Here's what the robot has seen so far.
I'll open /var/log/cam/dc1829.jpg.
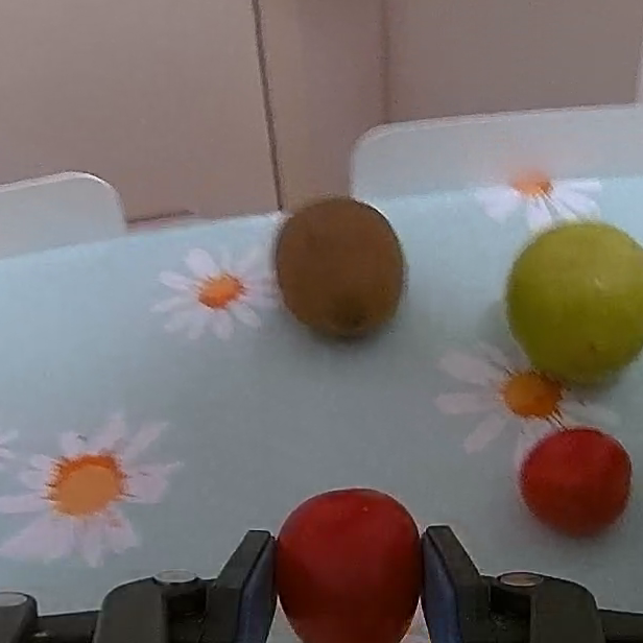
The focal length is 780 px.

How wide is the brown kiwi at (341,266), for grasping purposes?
4.8 centimeters
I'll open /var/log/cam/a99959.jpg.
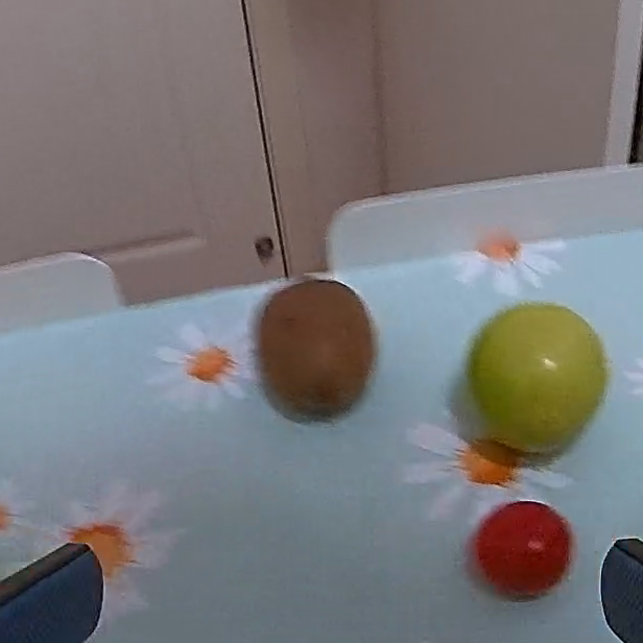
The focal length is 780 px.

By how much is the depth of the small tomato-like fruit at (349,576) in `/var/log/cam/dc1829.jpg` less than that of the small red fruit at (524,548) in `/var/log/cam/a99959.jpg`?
11.1 centimeters
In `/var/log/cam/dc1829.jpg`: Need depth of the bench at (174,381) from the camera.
28.3 centimeters
